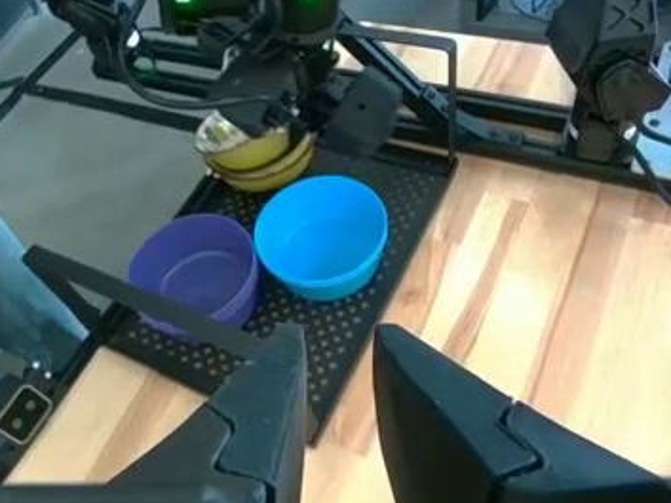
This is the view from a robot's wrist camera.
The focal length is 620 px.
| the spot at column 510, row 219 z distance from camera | 60 centimetres |
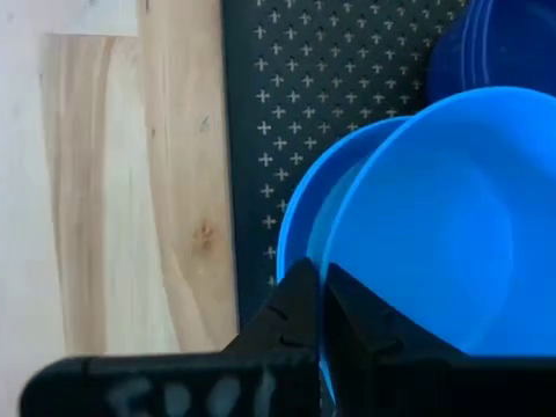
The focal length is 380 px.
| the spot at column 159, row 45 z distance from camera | 18 centimetres |
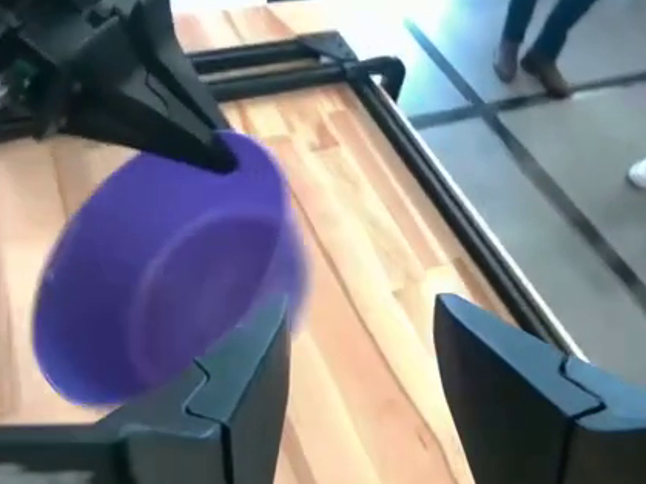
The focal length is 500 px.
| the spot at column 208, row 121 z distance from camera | 22 centimetres |
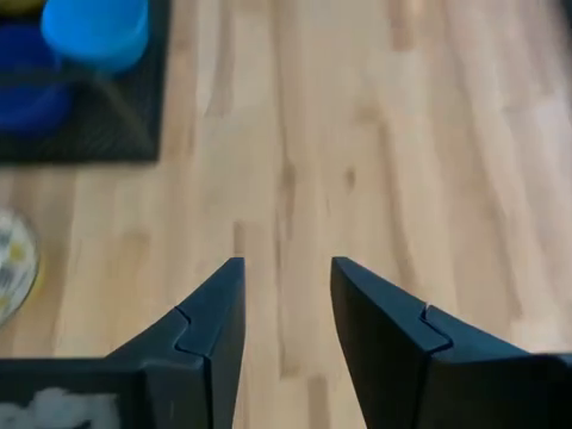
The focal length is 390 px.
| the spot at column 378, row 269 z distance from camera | 40 centimetres |
